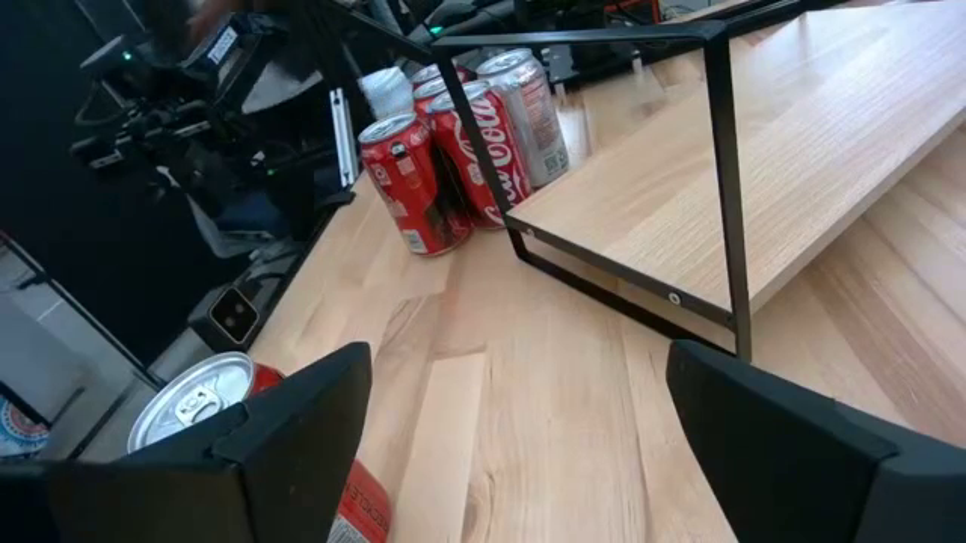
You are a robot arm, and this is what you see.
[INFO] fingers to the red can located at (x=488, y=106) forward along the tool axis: 0.336 metres
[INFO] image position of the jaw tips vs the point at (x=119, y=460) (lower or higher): higher
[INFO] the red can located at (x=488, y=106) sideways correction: 0.005 metres left
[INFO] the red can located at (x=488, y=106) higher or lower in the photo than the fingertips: higher
